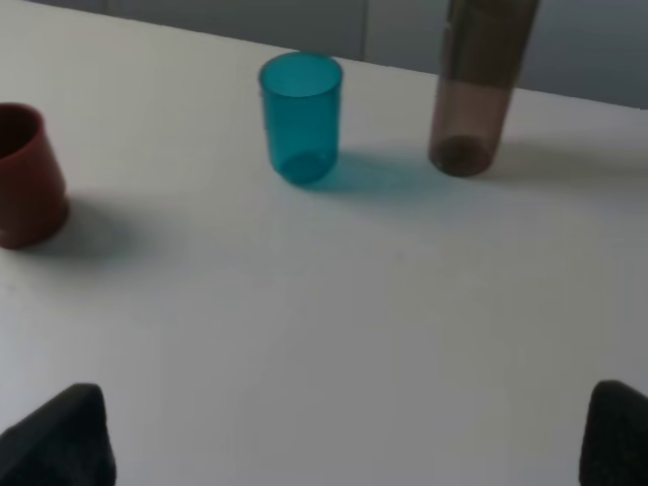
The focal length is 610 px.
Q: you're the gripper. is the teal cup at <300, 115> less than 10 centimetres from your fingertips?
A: no
